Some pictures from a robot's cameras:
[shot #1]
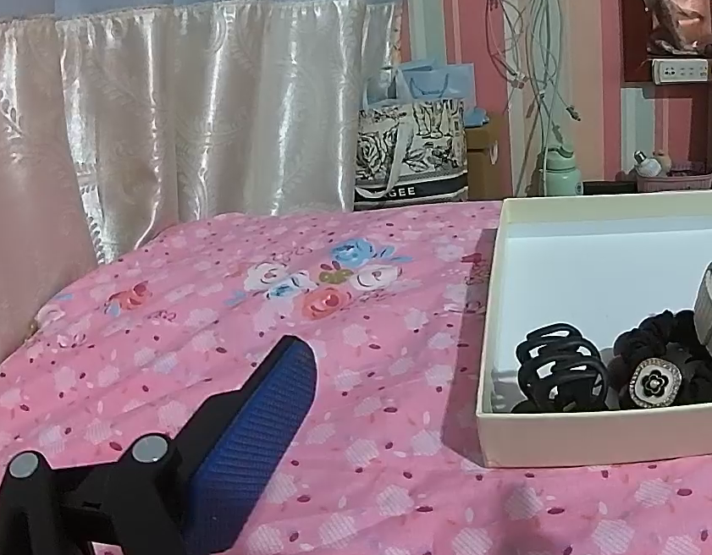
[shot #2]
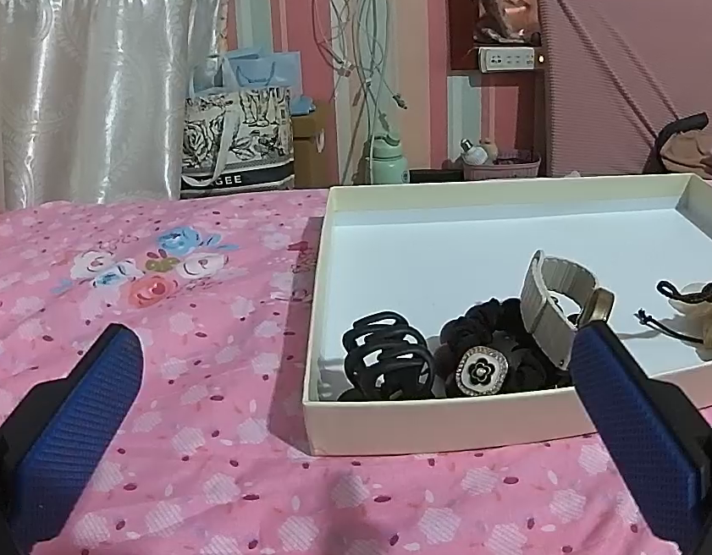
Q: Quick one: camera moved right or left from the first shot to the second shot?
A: right
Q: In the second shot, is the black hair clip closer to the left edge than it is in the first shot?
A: yes
